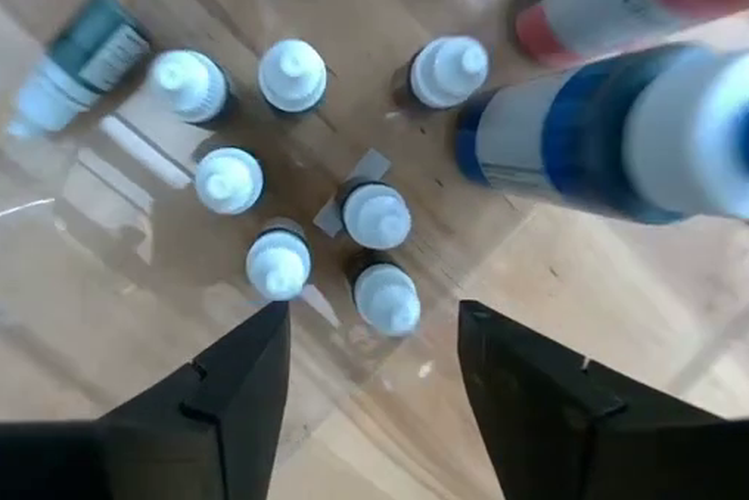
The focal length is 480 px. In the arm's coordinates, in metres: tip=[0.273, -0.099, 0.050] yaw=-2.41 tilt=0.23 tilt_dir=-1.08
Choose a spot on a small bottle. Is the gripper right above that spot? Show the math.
Small bottle: at (277, 255)
Going straight down, the gripper lands at: (366, 292)
Gap right in the image ~ -0.024 m
Gap up in the image ~ 0.011 m
Image right, in the arm's axes = (cos(yaw), sin(yaw)) = (cos(-2.41), sin(-2.41)) = (-0.744, -0.668)
Image up, in the arm's axes = (-sin(yaw), cos(yaw)) = (0.668, -0.744)
Move = gap right * image right + gap up * image up = -0.024 * (-0.744, -0.668) + 0.011 * (0.668, -0.744) = (0.025, 0.008) m
Target = tip + move = (0.273, -0.099) + (0.025, 0.008) = (0.298, -0.091) m
Length of the move = sqrt(0.025**2 + 0.008**2) = 0.026 m
Lined up (within 0.02 m)? 0.026 >= 0.02, so no
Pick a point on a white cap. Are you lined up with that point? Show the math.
White cap: at (291, 74)
Going straight down, the gripper lands at: (366, 292)
Gap right in the image ~ -0.020 m
Gap up in the image ~ 0.057 m
Image right, in the arm's axes = (cos(yaw), sin(yaw)) = (cos(-2.41), sin(-2.41)) = (-0.744, -0.668)
Image up, in the arm's axes = (-sin(yaw), cos(yaw)) = (0.668, -0.744)
Move = gap right * image right + gap up * image up = -0.020 * (-0.744, -0.668) + 0.057 * (0.668, -0.744) = (0.053, -0.029) m
Target = tip + move = (0.273, -0.099) + (0.053, -0.029) = (0.326, -0.128) m
Length of the move = sqrt(0.053**2 + (-0.029)**2) = 0.060 m
Lined up (within 0.02 m)? 0.060 >= 0.02, so no
